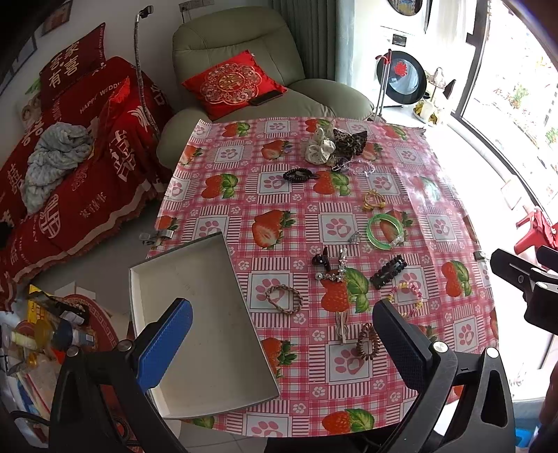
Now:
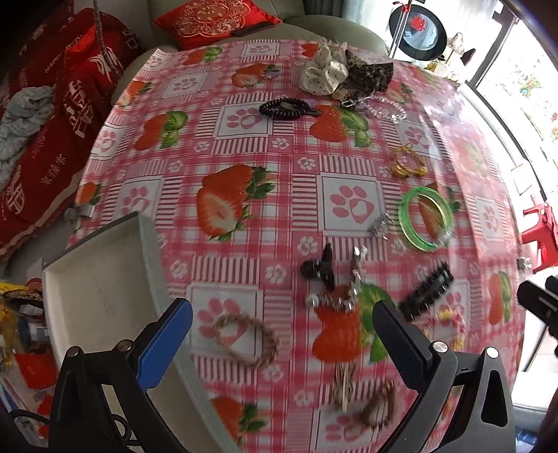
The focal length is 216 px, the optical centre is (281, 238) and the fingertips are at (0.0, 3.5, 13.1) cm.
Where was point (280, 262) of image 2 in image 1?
[300, 259]
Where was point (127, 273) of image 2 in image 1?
[208, 269]
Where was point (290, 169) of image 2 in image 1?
[303, 211]
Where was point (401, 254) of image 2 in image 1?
[369, 252]
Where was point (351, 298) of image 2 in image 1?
[339, 274]
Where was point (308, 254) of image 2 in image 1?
[315, 254]
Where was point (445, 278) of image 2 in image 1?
[400, 264]
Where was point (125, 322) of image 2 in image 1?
[206, 298]
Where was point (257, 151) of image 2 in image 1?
[284, 202]
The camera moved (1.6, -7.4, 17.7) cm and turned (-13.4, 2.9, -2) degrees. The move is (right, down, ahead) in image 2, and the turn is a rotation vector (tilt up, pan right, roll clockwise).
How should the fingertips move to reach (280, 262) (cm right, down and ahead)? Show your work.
In image 1: (300, 259)
Lens distortion: small
Corrected for the turn = (300, 259) rotated by (13.4, -2.9, 2) degrees = (289, 209)
Shift in y = 209 - 262 = -53 px
Pixels from centre = 209 - 238 = -29 px
Depth = (focal length * move down - pixels from centre * move ahead) / shift = (216 * (-7.4) - (-29) * 17.7) / (-53) = (-1598.4 - (-513.3)) / (-53) = -1085.1 / (-53) = 20.5 cm
Right of the camera = (x - centre x) * depth / focal length = (280 - 281) * 20.5 / 216 = -0.1 cm
Down from the camera = (y - centre y) * depth / focal length = (262 - 238) * 20.5 / 216 = 2.3 cm
Offset = (right, down, depth) - fingertips = (-0.1, 2.3, 20.5) - (0.0, 3.5, 13.1) = (-0.1, -1.2, 7.4) cm
Between the fingers? no
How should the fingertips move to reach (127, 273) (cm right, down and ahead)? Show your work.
In image 1: (208, 269)
Lens distortion: too large to triangulate
Depth: about 18.7 cm
Right of the camera: about -16.6 cm
Down from the camera: about 3.8 cm
Offset = (right, down, depth) - fingertips = (-16.6, 3.8, 18.7) - (0.0, 3.5, 13.1) = (-16.6, 0.3, 5.6) cm
Between the fingers? no
